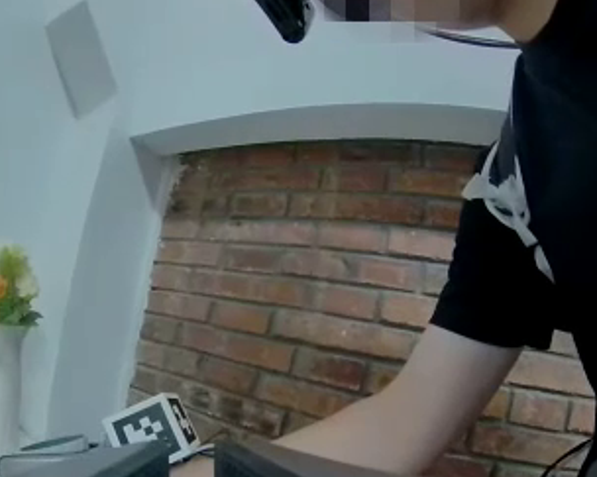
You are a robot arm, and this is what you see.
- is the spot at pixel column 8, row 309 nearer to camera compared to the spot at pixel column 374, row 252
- yes
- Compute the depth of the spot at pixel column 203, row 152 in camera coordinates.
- About 680 millimetres.
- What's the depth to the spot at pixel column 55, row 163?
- 493 millimetres, roughly.
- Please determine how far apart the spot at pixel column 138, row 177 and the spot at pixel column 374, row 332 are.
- I get 545 millimetres.
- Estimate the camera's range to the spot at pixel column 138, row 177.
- It's 571 millimetres away.
